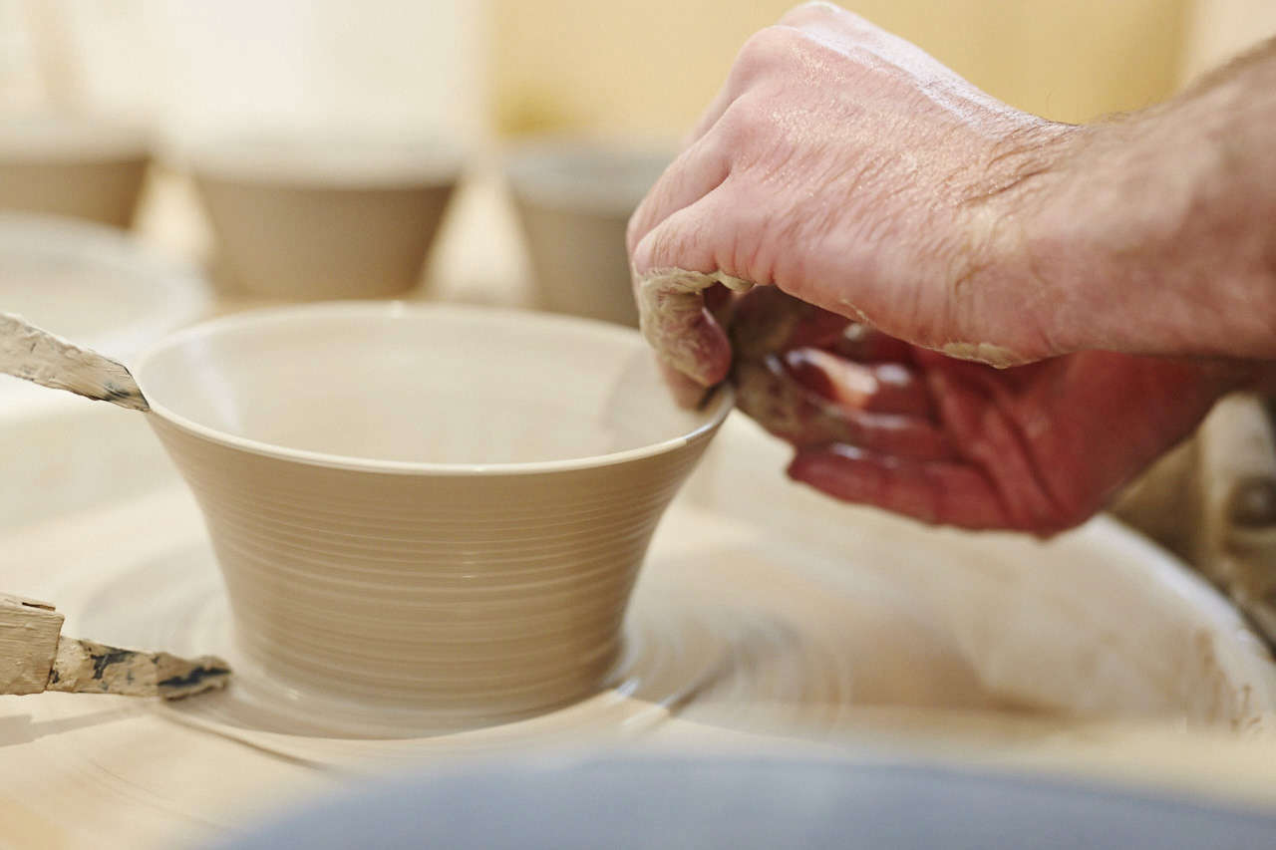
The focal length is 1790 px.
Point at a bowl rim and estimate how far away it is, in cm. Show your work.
Location: (432, 468)
Edges: (136, 367), (723, 418)
Apparent size = sqrt((723 - 136)^2 + (418 - 367)^2) = 589 px
Physical size: about 15.0 cm
Distance = focal length * physical size / apparent size = 1790 * 15.0 / 589 = 45.6 cm
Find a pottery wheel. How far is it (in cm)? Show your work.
Location: (656, 678)
Edges: (69, 627), (1001, 704)
Apparent size = sqrt((1001 - 69)^2 + (704 - 627)^2) = 935 px
Physical size: about 27.1 cm
Distance = focal length * physical size / apparent size = 1790 * 27.1 / 935 = 51.9 cm
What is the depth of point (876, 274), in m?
0.420
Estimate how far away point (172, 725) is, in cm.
45.3
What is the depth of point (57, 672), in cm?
42.7
